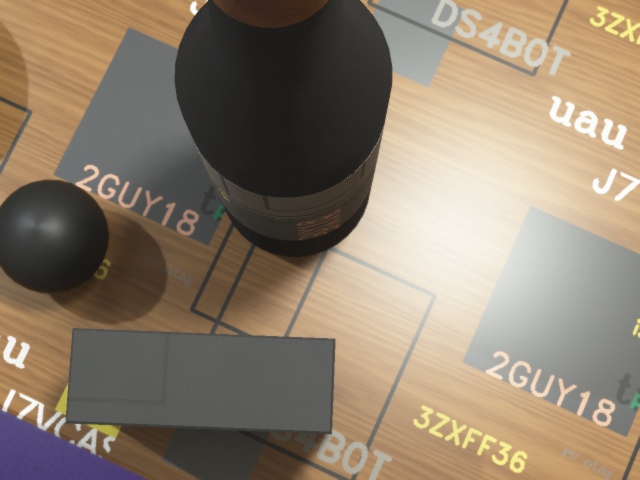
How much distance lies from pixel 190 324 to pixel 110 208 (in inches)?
2.22

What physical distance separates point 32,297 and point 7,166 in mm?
54

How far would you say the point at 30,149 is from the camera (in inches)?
17.42

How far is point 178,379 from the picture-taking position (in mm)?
355

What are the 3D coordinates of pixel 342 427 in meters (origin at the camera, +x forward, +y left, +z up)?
(0.424, -0.009, -0.072)

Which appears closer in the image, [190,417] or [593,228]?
[190,417]

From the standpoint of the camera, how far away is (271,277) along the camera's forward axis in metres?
0.434

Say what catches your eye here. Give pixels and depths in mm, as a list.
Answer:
- ball (51, 236): 394 mm

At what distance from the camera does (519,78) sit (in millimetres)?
447

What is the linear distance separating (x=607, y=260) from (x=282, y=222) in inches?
5.74

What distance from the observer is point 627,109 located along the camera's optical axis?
44.5 centimetres

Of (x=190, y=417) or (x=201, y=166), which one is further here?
(x=201, y=166)

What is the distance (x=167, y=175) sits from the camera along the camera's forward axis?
441mm

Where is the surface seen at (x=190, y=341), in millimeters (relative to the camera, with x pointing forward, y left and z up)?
(357, 42, -33)

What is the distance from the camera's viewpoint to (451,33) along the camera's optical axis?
450 millimetres

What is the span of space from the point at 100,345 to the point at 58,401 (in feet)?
0.265

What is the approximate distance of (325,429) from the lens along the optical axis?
352mm

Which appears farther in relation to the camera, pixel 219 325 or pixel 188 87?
pixel 219 325
